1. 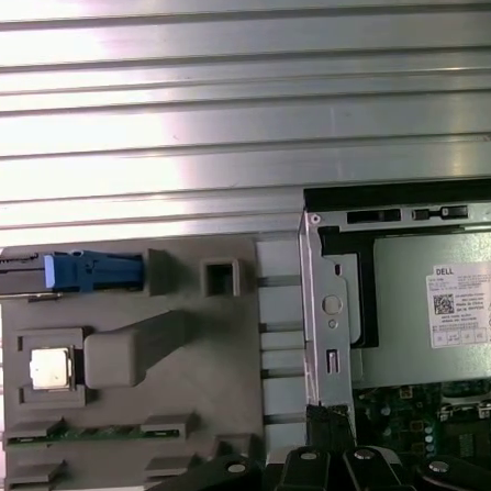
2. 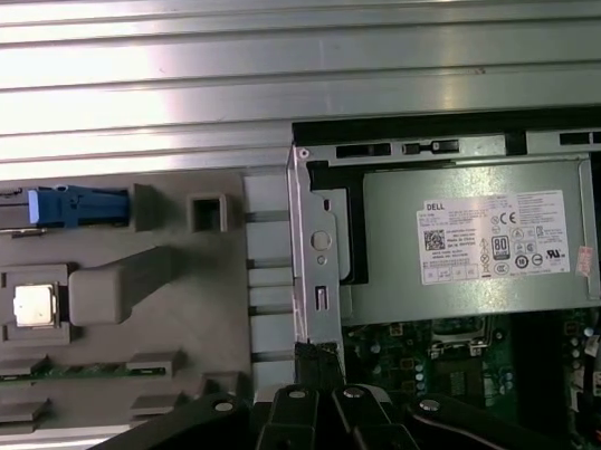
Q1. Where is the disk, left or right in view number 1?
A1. left

